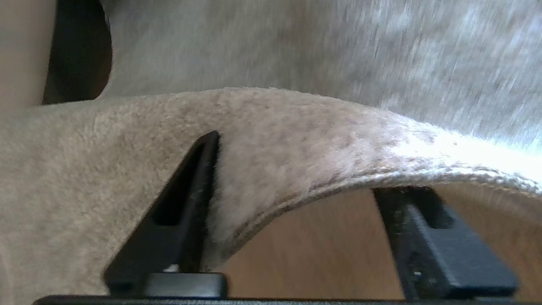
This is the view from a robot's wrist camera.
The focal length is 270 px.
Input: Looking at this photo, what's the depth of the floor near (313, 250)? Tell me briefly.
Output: Somewhere near 28.0 centimetres.
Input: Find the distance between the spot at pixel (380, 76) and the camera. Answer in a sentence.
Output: The camera is 20.4 centimetres from the spot at pixel (380, 76).
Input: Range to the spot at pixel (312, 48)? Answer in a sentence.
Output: It's roughly 22.9 centimetres from the lens.
